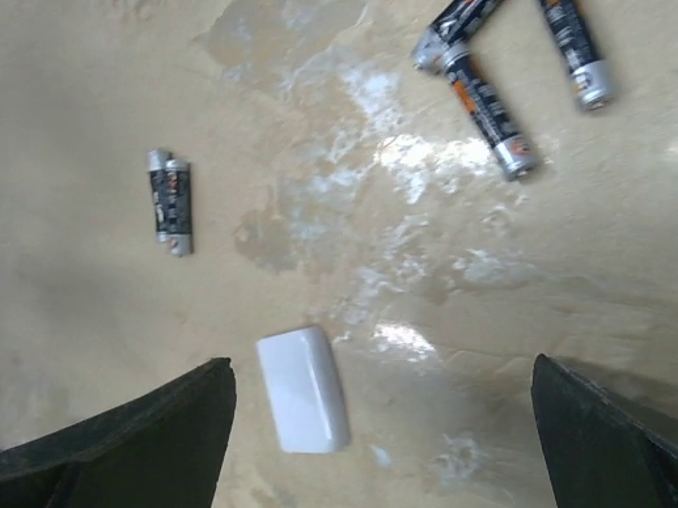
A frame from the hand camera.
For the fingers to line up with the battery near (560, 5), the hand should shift 4.6 cm to the right.
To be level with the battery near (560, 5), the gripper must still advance 6.1 cm.
